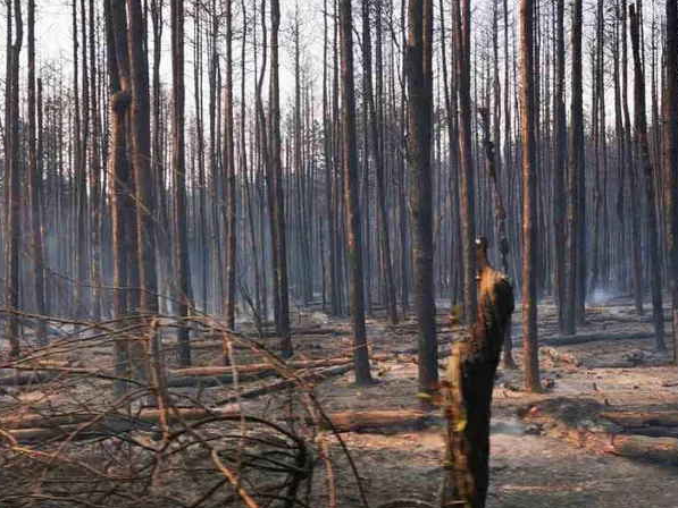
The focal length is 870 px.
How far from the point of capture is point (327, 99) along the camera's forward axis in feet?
88.9

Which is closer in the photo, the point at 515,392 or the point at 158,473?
the point at 158,473

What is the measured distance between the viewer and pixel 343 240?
103ft

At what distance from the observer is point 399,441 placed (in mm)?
9273

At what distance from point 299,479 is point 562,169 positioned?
47.7 feet

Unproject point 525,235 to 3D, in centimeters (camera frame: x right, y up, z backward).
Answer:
(258, 28, -1252)

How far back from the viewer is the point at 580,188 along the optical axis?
18.8 m

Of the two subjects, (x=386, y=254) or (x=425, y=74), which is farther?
(x=386, y=254)

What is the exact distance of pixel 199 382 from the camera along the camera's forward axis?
15.5 feet

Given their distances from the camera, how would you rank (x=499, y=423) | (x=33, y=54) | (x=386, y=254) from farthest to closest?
1. (x=386, y=254)
2. (x=33, y=54)
3. (x=499, y=423)

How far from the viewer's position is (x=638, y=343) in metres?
18.0

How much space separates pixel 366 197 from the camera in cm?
2840

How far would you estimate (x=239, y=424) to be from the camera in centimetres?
400

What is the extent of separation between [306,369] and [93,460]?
1949mm

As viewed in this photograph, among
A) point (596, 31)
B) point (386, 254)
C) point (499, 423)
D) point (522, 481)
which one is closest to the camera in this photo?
point (522, 481)

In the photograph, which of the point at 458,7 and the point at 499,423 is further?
the point at 458,7

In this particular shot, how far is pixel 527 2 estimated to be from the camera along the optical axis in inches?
457

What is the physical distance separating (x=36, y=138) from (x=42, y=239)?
3.39 metres

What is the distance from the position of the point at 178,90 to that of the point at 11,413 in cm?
1370

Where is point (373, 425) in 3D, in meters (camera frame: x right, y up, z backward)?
(0.34, -1.84, -9.56)

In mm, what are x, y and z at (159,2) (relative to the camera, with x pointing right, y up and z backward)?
(-3941, 5519, -18592)

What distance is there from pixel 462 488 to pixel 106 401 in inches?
74.5

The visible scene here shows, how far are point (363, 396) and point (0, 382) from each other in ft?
24.6
